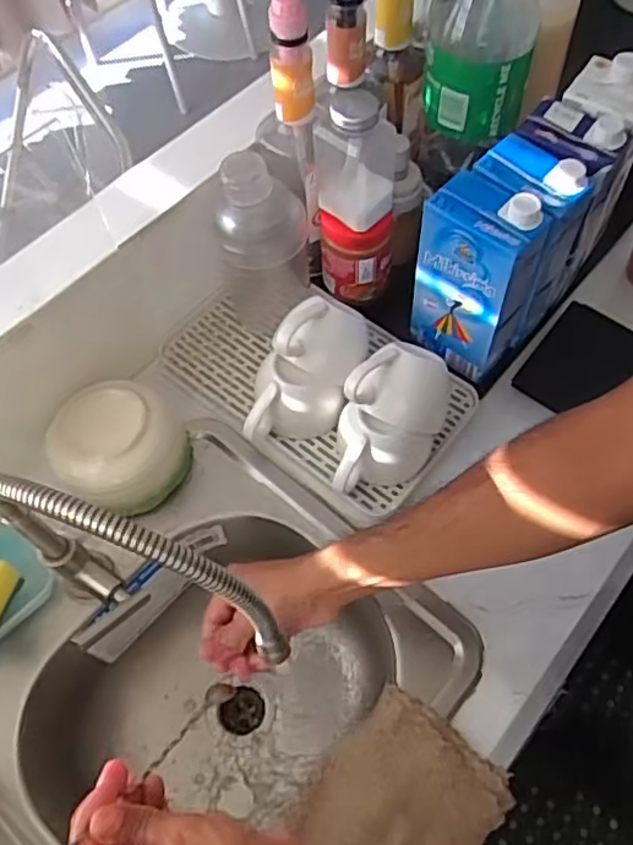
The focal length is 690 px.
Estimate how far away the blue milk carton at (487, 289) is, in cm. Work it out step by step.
Opposite edges: (497, 182), (450, 367)
Real size: about 18.2 cm
Apparent size = sqrt((497 - 450)^2 + (367 - 182)^2) = 191 px
Depth = focal length * real size / apparent size = 690 * 18.2 / 191 = 65.7 cm
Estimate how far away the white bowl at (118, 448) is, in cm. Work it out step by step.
Opposite edges: (43, 447), (192, 447)
Real size: about 14.0 cm
Apparent size = 192 - 43 = 149 px
Depth = focal length * real size / apparent size = 690 * 14.0 / 149 = 64.8 cm
